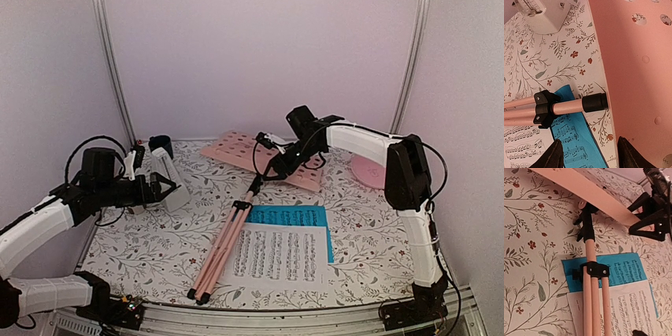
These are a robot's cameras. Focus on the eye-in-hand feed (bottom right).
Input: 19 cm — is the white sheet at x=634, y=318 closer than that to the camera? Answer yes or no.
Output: No
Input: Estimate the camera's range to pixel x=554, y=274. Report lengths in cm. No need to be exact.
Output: 33 cm
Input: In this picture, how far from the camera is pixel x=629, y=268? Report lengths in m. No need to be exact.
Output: 0.48 m
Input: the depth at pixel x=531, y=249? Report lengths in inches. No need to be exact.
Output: 12 in
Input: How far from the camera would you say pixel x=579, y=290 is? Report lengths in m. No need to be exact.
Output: 0.35 m
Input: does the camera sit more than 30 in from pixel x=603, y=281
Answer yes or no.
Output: No
